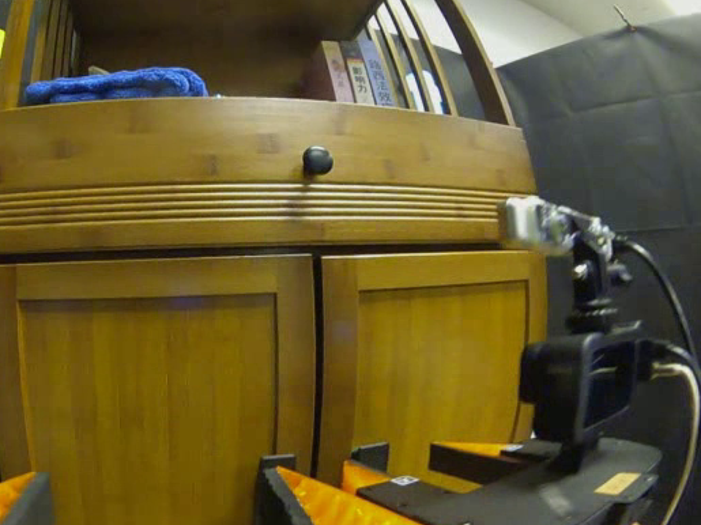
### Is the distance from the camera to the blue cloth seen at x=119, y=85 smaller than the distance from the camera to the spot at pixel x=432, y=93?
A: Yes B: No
A

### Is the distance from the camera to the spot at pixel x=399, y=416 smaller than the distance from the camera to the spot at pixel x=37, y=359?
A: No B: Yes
A

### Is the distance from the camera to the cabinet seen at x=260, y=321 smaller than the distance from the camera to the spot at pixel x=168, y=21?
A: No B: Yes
B

